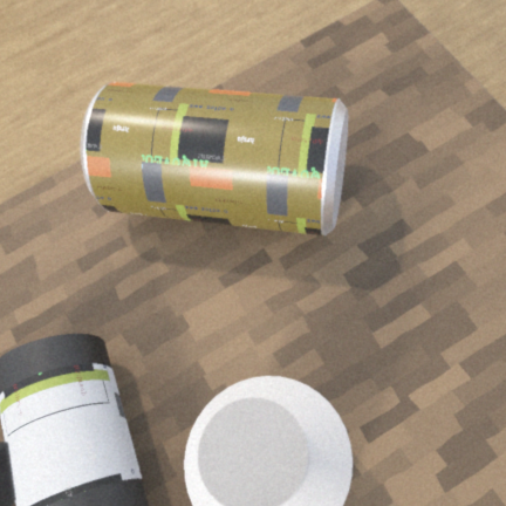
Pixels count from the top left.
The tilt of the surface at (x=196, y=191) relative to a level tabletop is 61 degrees.
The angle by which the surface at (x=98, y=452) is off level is 45 degrees.
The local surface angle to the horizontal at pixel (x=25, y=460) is 23 degrees.
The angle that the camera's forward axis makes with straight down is 25 degrees.
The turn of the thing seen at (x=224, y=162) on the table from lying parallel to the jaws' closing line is 9 degrees.
